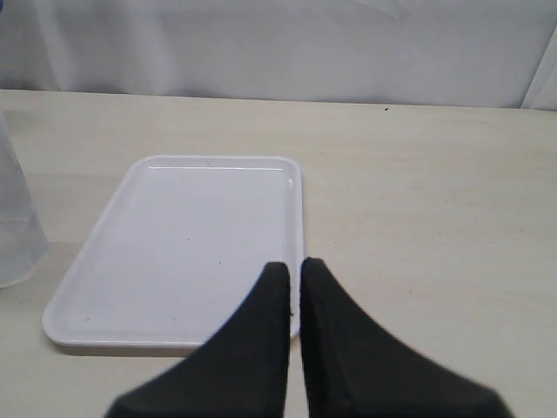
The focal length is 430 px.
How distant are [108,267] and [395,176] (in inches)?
13.09

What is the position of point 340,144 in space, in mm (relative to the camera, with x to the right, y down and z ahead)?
(86, -64, 583)

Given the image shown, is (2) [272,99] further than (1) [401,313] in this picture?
Yes

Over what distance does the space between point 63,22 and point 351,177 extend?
53.4cm

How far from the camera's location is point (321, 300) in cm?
9.0

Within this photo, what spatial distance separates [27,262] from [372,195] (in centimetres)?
35.0

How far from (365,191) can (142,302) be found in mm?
268

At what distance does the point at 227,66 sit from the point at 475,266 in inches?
19.02

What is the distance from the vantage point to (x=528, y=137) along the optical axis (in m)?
0.598

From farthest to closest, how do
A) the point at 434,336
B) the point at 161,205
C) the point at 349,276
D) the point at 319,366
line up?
the point at 161,205, the point at 349,276, the point at 434,336, the point at 319,366

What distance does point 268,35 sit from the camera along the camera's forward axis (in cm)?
65.5

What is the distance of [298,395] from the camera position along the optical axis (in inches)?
11.56

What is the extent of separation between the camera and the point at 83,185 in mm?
506

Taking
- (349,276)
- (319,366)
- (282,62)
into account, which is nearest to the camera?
(319,366)

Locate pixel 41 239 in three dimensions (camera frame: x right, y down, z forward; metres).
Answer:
(-0.218, 0.043, 0.399)

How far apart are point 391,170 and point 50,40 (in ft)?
1.949

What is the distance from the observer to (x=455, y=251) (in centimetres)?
40.8

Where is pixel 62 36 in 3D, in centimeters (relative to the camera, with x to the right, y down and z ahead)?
(-35.3, -25.5, 71.0)

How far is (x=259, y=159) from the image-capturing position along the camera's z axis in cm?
52.8

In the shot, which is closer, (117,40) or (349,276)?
(349,276)

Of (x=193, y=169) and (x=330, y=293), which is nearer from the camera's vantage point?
(x=330, y=293)

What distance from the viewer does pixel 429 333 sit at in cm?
33.2

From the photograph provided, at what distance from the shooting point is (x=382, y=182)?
506 mm
